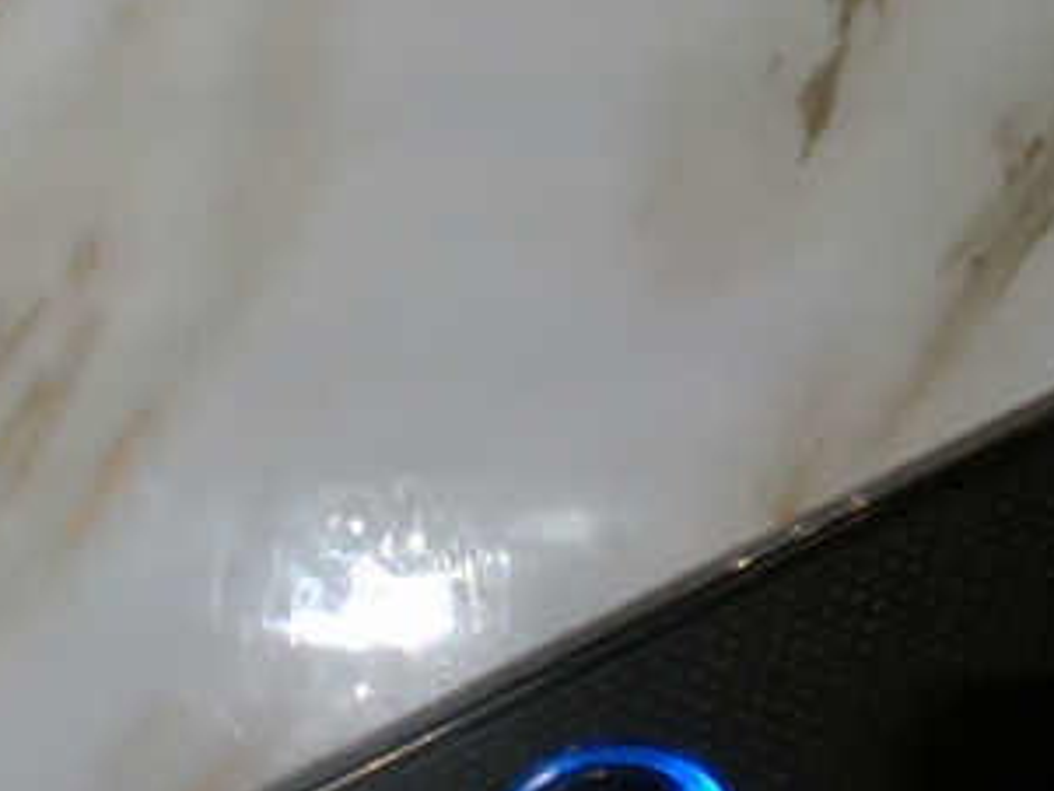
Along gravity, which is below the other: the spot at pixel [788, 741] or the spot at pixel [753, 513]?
The spot at pixel [753, 513]
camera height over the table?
Around 28.4 cm
